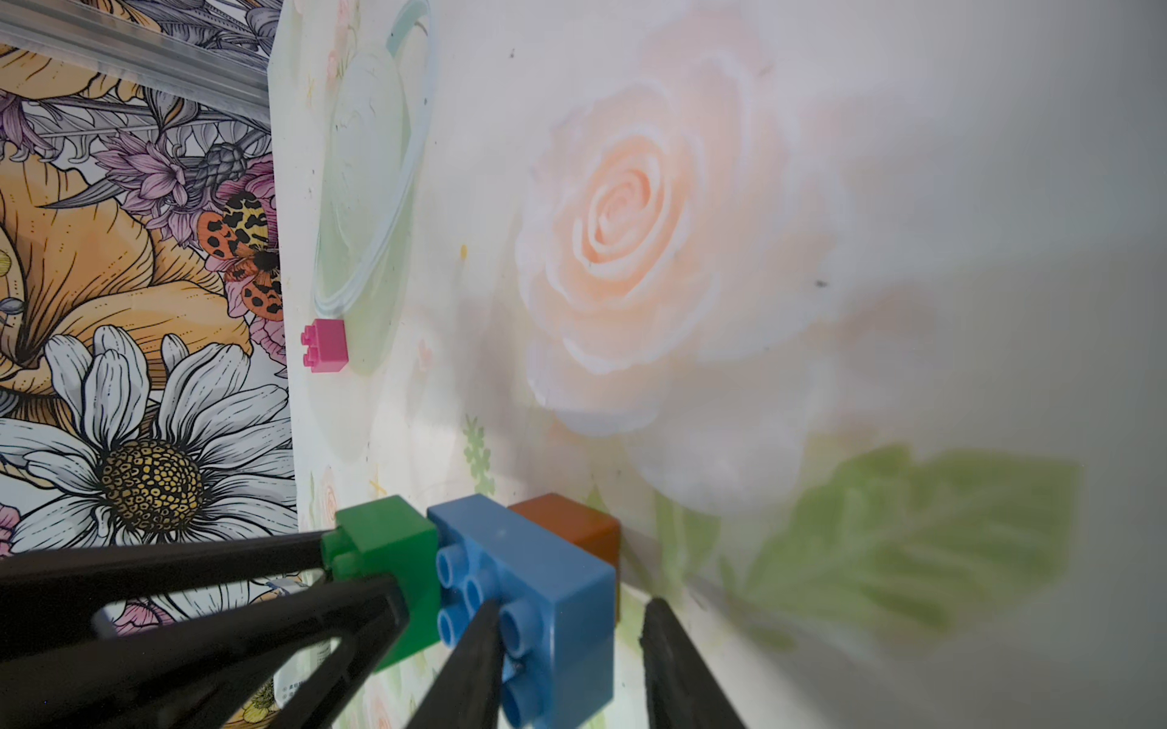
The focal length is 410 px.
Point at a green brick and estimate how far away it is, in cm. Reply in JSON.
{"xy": [383, 540], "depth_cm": 11.2}
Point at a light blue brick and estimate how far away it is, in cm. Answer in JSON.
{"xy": [500, 557], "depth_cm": 10.1}
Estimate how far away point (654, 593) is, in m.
0.115
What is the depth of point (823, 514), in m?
0.083
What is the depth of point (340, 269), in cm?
31.2
